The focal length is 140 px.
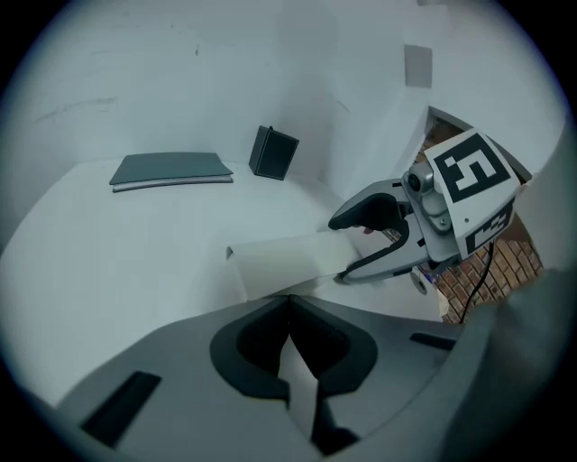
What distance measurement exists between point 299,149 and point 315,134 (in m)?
0.080

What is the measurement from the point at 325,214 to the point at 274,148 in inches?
8.12

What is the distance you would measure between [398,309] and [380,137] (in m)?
0.843

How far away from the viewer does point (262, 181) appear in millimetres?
323

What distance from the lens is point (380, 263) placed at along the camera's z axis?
0.390ft

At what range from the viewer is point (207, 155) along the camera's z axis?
28.7 centimetres

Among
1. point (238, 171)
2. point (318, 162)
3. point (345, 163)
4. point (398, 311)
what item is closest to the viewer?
point (398, 311)

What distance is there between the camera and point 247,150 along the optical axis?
0.353 m

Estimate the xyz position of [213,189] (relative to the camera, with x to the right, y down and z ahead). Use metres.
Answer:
(-0.133, -0.071, 0.216)

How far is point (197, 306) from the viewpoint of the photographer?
0.088 meters

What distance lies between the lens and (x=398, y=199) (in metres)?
0.129

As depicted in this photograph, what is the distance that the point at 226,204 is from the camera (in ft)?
0.661

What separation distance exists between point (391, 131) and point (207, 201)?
929 millimetres

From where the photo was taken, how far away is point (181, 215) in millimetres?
148

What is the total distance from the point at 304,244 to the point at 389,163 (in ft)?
2.664

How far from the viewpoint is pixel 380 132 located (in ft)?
1.864

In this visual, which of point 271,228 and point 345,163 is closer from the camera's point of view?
point 271,228

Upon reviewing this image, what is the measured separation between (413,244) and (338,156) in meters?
0.575

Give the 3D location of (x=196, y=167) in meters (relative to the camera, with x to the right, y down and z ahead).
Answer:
(-0.184, -0.124, 0.225)

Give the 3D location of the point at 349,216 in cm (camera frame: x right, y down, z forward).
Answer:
(8.2, -1.9, 17.6)

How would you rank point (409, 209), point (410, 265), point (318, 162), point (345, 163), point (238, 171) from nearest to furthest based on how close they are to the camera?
point (410, 265), point (409, 209), point (238, 171), point (318, 162), point (345, 163)

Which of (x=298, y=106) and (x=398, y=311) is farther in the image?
(x=298, y=106)
